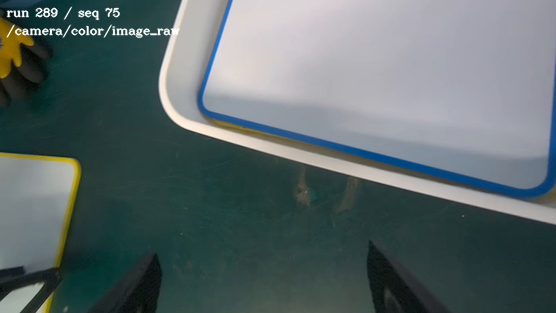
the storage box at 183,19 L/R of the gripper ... Left
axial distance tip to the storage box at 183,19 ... 9 in
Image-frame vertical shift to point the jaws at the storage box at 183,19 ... Up
